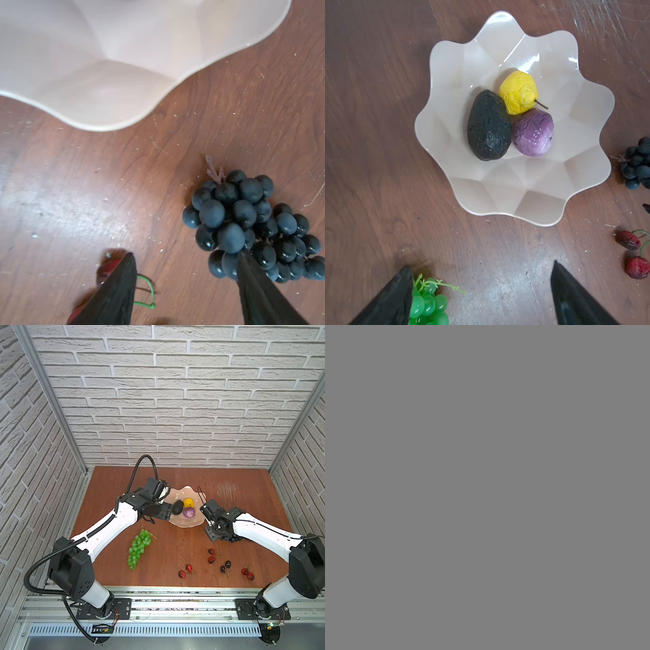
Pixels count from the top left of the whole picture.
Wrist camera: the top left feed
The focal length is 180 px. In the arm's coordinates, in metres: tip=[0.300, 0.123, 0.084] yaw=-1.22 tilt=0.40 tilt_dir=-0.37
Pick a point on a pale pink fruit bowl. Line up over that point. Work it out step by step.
Pale pink fruit bowl: pixel (106, 70)
Where the gripper would land: (162, 203)
Offset right in the picture ~ -0.036 m
Offset up in the picture ~ 0.095 m
Picture right, in the arm's axes = (cos(yaw), sin(yaw)) = (cos(-1.22), sin(-1.22)) = (0.344, -0.939)
Picture up, in the arm's axes = (-sin(yaw), cos(yaw)) = (0.939, 0.344)
Move = offset right * picture right + offset up * picture up = -0.036 * (0.344, -0.939) + 0.095 * (0.939, 0.344) = (0.077, 0.066) m
Goal = tip + move = (0.300, 0.123) + (0.077, 0.066) = (0.377, 0.189) m
Length of the move = sqrt(0.077**2 + 0.066**2) = 0.101 m
Already lined up (within 0.02 m)? 0.101 >= 0.02, so no
